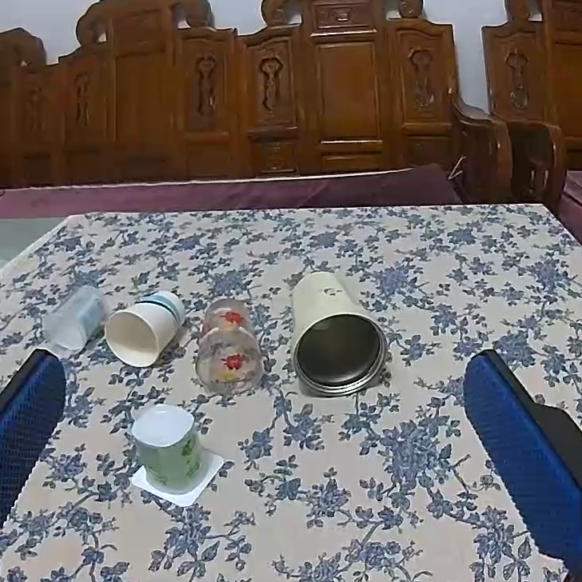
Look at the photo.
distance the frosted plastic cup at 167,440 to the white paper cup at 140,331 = 19.2 centimeters.
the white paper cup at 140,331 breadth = 5.9 centimeters.
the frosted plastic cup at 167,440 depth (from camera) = 34.1 centimeters.
